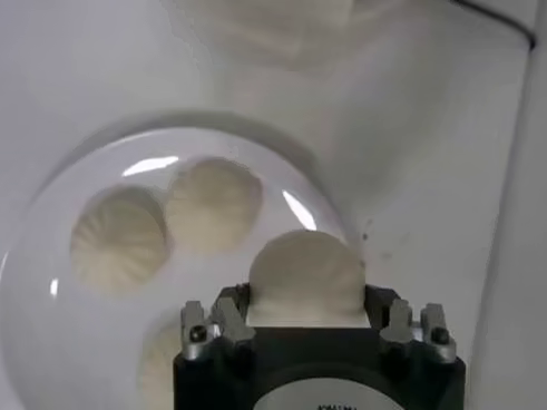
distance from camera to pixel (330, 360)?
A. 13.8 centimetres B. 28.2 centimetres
A.

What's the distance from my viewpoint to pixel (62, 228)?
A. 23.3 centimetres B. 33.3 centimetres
B.

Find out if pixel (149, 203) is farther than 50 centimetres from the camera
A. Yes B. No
B.

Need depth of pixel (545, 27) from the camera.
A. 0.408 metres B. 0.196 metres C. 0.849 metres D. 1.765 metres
A.

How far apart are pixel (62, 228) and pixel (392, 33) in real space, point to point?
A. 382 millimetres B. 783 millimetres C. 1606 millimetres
A.

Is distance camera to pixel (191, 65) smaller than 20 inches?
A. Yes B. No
A.

